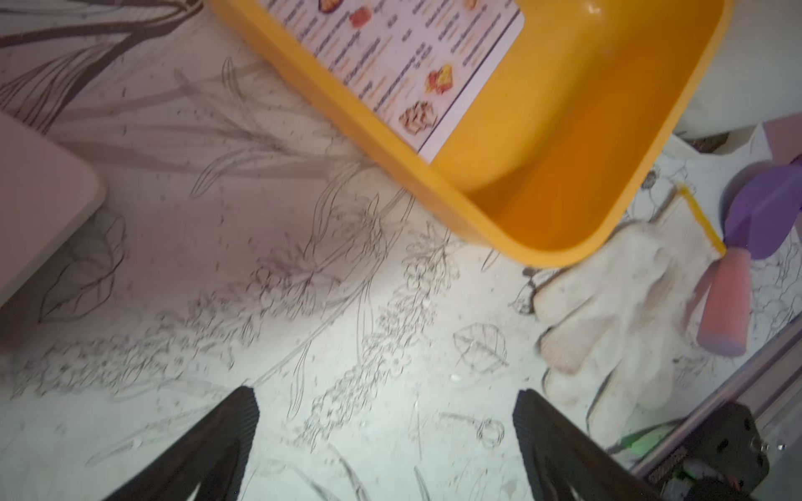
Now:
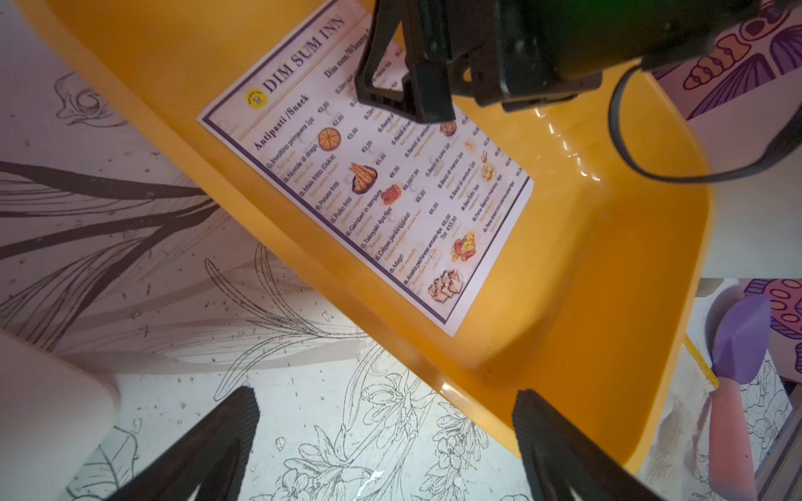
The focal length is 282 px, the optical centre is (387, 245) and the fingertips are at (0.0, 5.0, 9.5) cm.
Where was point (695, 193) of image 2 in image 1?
[708, 13]
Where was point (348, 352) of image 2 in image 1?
[317, 172]
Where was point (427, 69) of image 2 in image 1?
out of view
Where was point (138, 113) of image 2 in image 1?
out of view
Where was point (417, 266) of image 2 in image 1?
[387, 94]
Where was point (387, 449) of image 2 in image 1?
[355, 264]
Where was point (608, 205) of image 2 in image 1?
[611, 44]
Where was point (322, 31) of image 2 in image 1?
out of view
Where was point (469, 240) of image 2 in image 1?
[446, 72]
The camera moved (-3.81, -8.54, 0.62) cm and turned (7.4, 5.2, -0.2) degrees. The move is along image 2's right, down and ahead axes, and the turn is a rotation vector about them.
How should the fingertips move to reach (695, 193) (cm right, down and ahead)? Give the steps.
Same point in image 1: (708, 13)
Lens distortion: small
Without the rotation = (708, 13) rotated by (-7.4, -5.2, 0.2) degrees = (632, 85)
Disparity in y = 85 - 193 = -108 px
Pixels from centre = 85 - 245 = -160 px
Depth = (focal length · move down - pixels from centre · move ahead) / disparity = (282 · (-8.54) - (-160) · 0.62) / (-108) = (-2408.28 - (-99.2)) / (-108) = -2309.08 / (-108) = 21.4 cm
Right of the camera ≈ 23.5 cm
Down from the camera ≈ -3.7 cm
From the fingertips = (right, down, depth) - fingertips = (23.5, -3.7, 21.4) - (0.0, 5.0, 9.5) = (23.5, -8.7, 11.9) cm
Between the fingers? no
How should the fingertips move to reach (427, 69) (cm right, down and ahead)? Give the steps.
Same point in image 1: out of view, so can't triangulate
Depth by eye ≈ 11.5 cm
Right of the camera ≈ 1.7 cm
Down from the camera ≈ -6.8 cm
From the fingertips = (right, down, depth) - fingertips = (1.7, -6.8, 11.5) - (0.0, 5.0, 9.5) = (1.7, -11.8, 2.0) cm
Between the fingers? no
